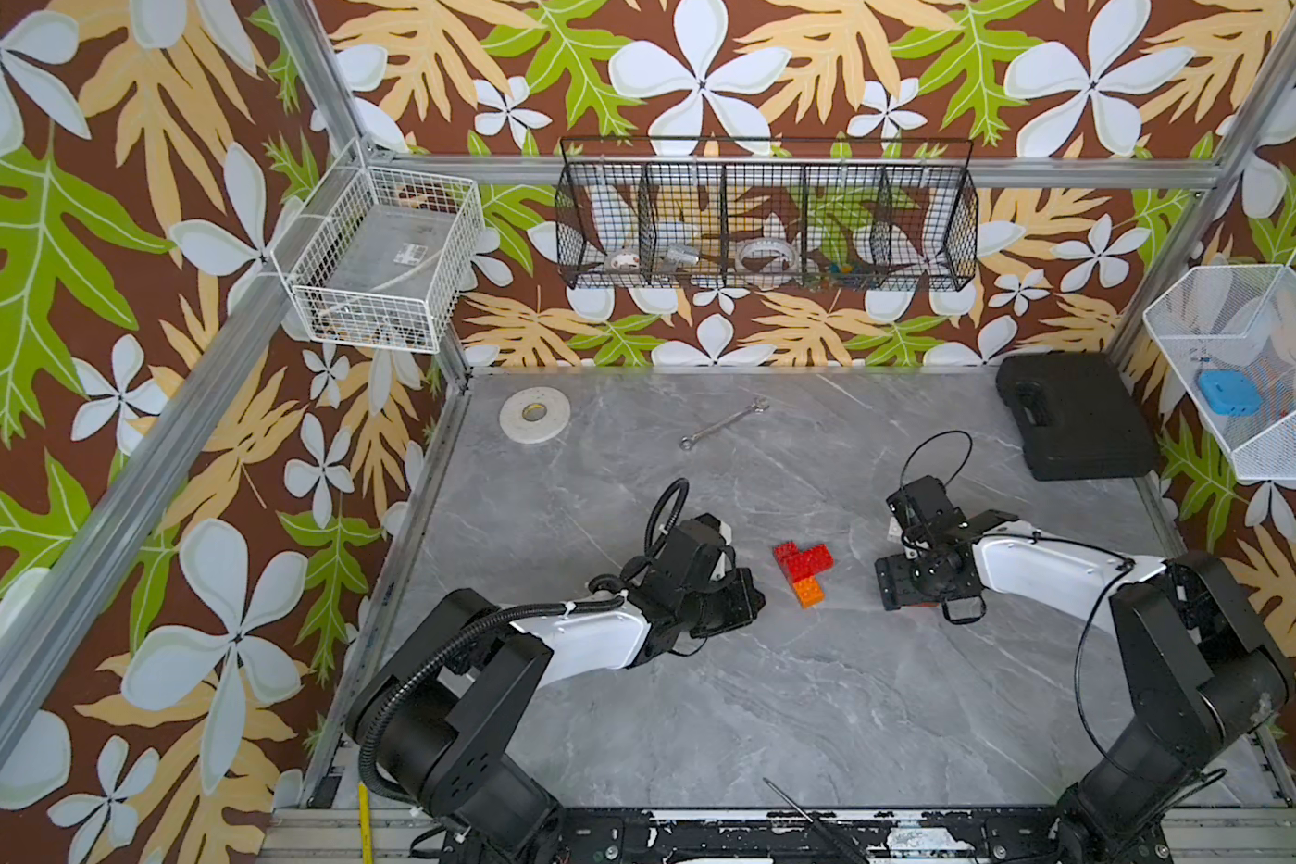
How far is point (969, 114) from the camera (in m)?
0.902
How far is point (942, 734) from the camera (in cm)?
84.2
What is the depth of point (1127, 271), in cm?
110.6
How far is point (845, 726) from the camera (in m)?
0.846
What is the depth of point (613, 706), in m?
0.865
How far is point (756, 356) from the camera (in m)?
1.257
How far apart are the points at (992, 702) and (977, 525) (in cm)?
30.7
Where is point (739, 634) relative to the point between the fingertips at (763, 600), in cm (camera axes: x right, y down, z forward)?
-3.3, 4.9, 0.9
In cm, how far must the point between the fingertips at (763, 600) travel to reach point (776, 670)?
9.2
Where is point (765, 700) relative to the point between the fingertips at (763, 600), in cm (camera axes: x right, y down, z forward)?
0.1, 11.7, -4.5
